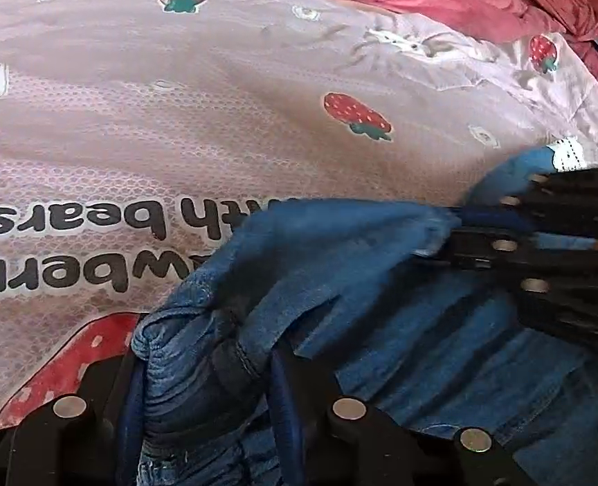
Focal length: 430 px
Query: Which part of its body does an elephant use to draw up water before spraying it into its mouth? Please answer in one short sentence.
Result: An elephant uses its trunk to draw up water.
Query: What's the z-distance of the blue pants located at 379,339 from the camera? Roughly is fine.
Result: 174 millimetres
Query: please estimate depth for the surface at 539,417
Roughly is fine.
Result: 172 millimetres
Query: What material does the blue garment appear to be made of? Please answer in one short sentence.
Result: The blue garment appears to be made of denim.
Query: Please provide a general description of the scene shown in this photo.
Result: Black gripper jaws are handling a rumpled blue garment that lies on a pale pink printed fabric. The fabric bears dark lettering that appears upside down, along with small colourful motifs. A deeper pinkish-red cloth is visible in the upper right corner.
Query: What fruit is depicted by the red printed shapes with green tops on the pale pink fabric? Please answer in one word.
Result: Strawberry
